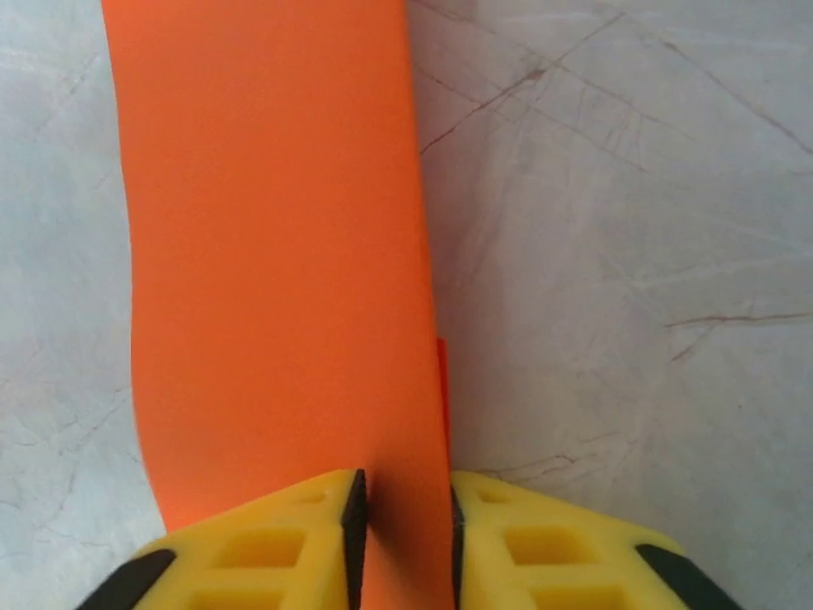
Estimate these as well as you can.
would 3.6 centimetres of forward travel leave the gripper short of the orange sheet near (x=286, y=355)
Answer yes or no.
No.

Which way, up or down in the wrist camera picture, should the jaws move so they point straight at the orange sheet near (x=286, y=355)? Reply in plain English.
Judging by the wrist camera, the tool tip reaches alignment with the orange sheet near (x=286, y=355) by moving up.

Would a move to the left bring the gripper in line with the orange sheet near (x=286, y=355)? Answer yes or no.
Yes.

